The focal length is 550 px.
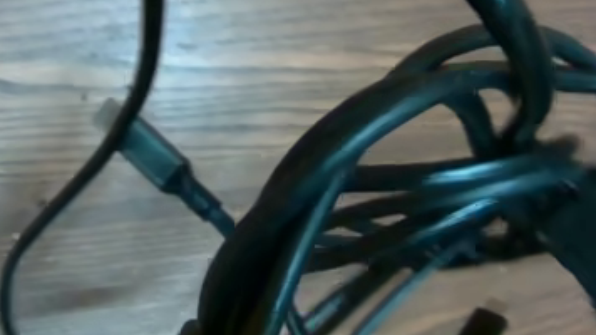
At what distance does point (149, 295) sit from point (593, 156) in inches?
11.82

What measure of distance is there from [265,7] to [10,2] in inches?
5.02

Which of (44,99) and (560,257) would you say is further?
(44,99)

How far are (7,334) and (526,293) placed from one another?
1.018ft

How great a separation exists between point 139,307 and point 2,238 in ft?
0.250

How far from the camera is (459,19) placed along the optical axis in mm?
336

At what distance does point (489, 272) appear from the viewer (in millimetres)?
357

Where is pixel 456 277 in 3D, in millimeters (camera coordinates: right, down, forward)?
(96, 67, 347)

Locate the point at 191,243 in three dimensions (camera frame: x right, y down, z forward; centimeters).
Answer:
(-5.6, 4.0, 28.3)

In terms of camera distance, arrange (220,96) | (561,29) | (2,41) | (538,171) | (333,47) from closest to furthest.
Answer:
(538,171) < (2,41) < (220,96) < (333,47) < (561,29)

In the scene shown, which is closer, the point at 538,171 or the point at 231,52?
the point at 538,171

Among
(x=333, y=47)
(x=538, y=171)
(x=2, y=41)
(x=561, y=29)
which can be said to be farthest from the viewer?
(x=561, y=29)

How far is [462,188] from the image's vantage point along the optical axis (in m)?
0.114

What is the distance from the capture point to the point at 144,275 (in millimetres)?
275

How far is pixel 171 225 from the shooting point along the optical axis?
27.8 centimetres

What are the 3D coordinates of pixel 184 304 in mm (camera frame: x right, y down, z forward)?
(-60, 72, 283)

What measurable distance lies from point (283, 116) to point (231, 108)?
1.17 inches

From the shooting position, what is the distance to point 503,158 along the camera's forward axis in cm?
11.5

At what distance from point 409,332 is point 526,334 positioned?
0.288 feet

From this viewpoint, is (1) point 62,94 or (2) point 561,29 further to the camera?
(2) point 561,29

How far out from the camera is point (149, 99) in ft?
0.884

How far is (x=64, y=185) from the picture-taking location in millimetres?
256

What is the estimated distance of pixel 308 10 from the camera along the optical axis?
29.9 centimetres
